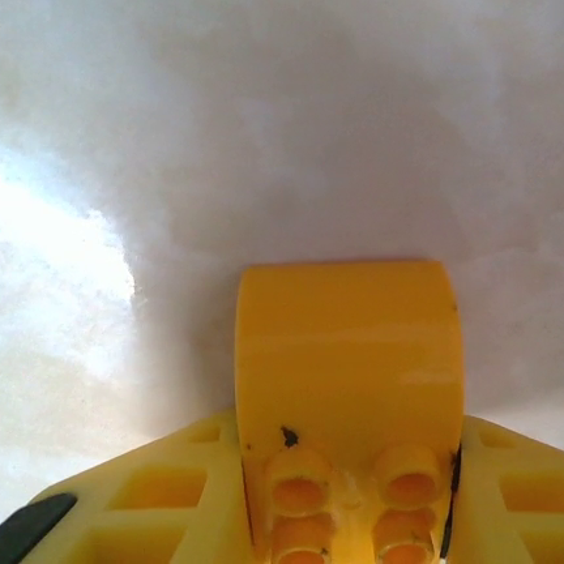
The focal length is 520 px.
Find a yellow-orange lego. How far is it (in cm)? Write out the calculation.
Position in the image: (354, 342)
Endpoints: (238, 412), (462, 412)
Size in the image = 462 − 238 = 224 px
Physical size ≈ 3.2 cm
Depth = focal length × physical size ÷ size in the image = 520 × 3.2 ÷ 224 = 7.4 cm
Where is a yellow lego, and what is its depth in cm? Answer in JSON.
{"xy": [349, 458], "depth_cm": 7.5}
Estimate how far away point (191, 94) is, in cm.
6.8
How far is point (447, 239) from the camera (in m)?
0.083
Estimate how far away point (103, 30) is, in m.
0.063
